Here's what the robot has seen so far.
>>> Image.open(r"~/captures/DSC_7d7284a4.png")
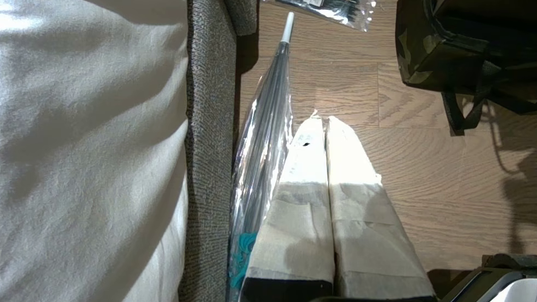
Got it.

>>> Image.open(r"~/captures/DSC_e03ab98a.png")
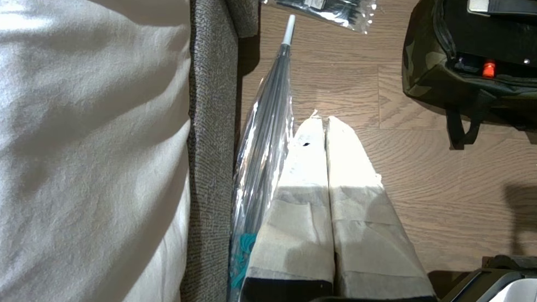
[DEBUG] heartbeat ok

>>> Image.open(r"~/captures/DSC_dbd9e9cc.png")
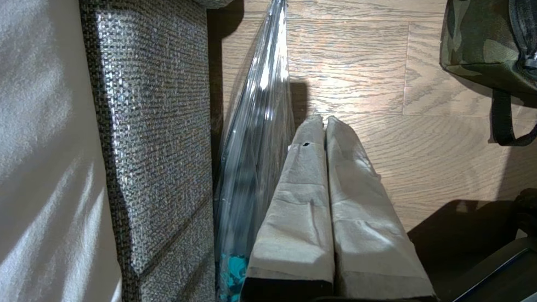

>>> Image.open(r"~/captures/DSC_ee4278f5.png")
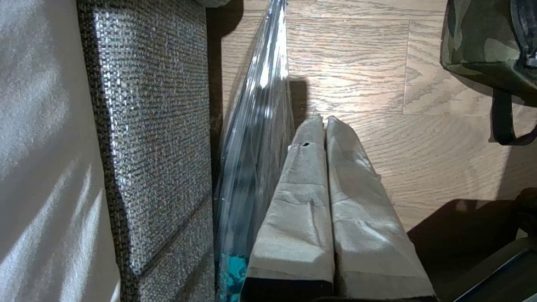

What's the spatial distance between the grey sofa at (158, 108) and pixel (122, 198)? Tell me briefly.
Roughly 2.9 inches.

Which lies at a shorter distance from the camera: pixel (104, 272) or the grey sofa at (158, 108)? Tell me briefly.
The nearer one is pixel (104, 272).

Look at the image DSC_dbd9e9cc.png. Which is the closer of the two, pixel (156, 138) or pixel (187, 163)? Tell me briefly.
Looks like pixel (156, 138).

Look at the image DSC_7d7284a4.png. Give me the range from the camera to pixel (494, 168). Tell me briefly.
That's 25.1 inches.

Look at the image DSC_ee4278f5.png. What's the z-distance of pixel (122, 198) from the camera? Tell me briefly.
Maybe 9.4 inches.

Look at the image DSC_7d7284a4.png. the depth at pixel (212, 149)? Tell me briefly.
It's about 17.0 inches away.

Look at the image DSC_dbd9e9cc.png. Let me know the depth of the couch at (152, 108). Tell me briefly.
10.5 inches from the camera.

